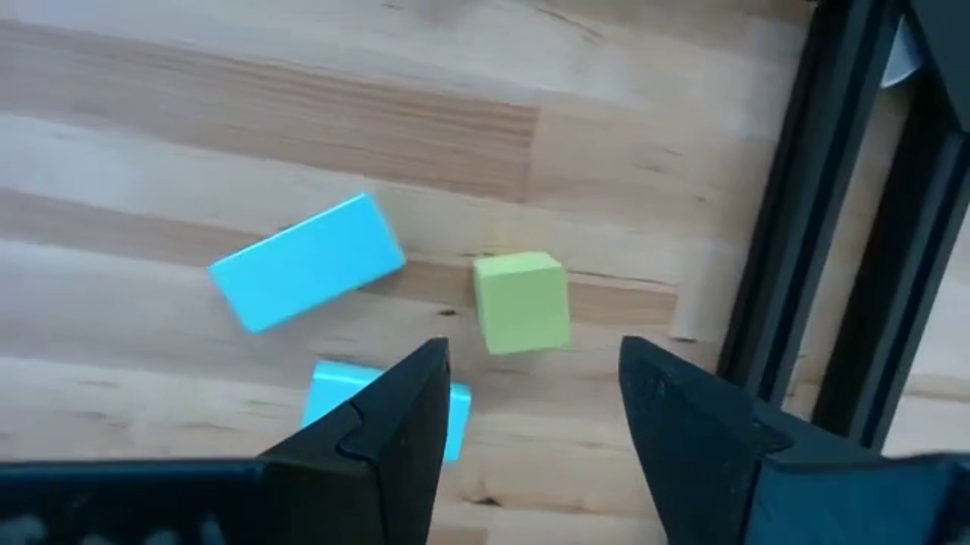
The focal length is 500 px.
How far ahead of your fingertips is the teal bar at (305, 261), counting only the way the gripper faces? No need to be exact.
3 inches
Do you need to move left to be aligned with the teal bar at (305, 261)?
yes
